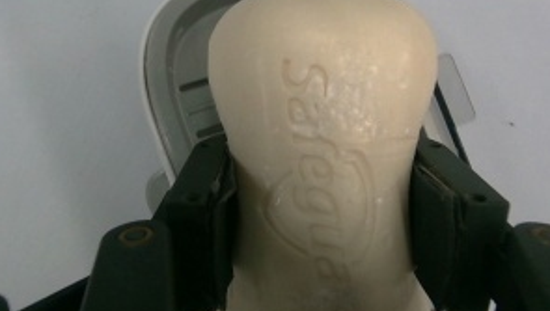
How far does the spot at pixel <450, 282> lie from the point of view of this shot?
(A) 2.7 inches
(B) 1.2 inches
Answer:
A
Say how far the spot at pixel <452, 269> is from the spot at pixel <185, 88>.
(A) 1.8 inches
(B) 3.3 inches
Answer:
B
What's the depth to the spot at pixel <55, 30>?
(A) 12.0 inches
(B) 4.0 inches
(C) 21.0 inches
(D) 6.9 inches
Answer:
D
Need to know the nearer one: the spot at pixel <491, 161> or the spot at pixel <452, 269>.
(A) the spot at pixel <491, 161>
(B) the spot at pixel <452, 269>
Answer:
B
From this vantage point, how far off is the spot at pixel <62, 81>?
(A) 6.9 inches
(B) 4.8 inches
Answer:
A
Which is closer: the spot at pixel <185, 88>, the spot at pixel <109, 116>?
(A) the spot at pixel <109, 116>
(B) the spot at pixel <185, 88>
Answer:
B
